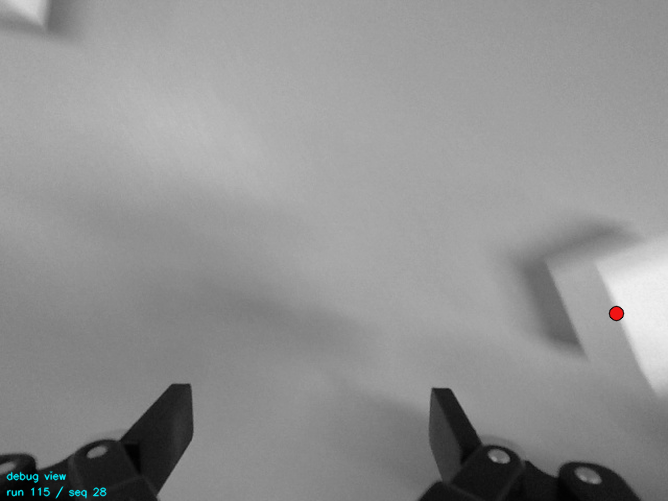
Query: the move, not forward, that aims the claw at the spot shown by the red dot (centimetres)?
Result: Right 14.5 cm; up 3.1 cm
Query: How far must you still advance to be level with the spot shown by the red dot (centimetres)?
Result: 3.2 cm
